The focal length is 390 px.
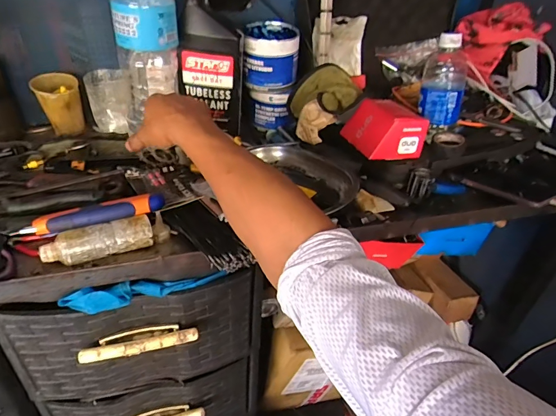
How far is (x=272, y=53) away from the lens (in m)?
0.648

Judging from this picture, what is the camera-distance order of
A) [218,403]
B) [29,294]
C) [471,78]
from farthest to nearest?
1. [471,78]
2. [218,403]
3. [29,294]

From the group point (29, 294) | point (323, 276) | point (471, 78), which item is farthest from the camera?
point (471, 78)

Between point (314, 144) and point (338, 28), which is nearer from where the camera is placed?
point (314, 144)

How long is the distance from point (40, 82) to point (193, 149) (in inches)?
14.89

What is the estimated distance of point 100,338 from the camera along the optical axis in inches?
19.23

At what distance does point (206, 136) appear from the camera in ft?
1.464

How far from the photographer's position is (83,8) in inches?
25.49

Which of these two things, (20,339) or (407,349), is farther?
(20,339)

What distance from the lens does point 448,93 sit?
587mm

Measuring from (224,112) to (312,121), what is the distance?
154 mm

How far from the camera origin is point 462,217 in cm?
54.2

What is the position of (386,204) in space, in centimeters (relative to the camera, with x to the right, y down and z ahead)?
(15.2, -0.4, 54.7)

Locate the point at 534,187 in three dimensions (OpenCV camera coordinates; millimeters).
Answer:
(423, -34, 648)

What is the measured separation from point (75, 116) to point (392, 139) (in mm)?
519

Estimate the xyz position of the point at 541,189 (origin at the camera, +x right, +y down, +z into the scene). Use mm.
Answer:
(422, -30, 630)

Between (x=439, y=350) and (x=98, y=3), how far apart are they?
0.706m

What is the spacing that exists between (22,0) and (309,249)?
629 mm

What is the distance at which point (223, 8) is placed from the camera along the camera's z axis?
2.250 ft

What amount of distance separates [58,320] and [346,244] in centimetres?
35.2

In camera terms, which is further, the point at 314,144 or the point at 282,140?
the point at 282,140

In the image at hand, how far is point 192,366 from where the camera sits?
1.899 ft

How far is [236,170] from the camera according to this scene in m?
0.405
